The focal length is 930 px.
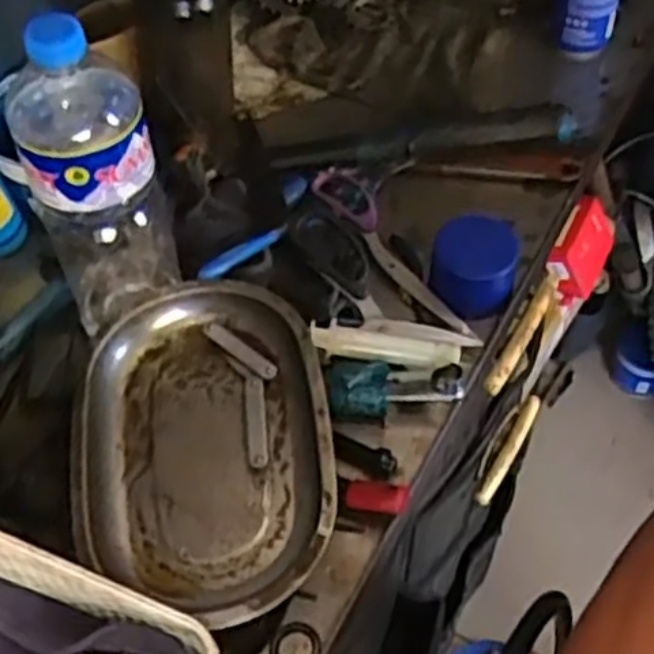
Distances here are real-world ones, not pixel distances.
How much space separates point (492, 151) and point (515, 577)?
95.9cm

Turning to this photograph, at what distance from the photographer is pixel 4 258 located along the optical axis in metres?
0.753

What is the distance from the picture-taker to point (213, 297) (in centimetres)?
63.5

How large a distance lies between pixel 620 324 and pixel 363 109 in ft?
2.988

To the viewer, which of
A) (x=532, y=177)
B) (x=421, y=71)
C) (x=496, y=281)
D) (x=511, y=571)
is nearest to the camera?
(x=496, y=281)

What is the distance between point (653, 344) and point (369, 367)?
0.989 m

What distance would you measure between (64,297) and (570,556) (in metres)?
1.113

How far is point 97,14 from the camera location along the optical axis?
0.778 meters

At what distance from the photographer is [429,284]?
701mm

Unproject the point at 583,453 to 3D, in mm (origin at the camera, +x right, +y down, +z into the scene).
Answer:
(436, 213, 1569)

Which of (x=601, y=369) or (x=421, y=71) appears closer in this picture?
(x=421, y=71)

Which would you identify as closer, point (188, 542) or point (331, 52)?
point (188, 542)

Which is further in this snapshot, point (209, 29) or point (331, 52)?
point (331, 52)

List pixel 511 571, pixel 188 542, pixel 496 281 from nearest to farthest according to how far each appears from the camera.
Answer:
1. pixel 188 542
2. pixel 496 281
3. pixel 511 571

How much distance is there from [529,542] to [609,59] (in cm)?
92.0

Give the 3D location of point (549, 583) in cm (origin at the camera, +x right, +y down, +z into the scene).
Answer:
(36.6, 42.0, 153.6)

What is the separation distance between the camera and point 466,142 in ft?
2.552

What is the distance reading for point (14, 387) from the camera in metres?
0.694

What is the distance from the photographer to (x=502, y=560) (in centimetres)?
153.9

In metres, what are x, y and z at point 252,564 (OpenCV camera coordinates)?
(-0.044, 0.140, 0.563)

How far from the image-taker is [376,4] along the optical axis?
3.049 feet

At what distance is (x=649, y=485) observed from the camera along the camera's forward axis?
4.999 feet

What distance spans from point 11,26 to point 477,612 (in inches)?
46.91
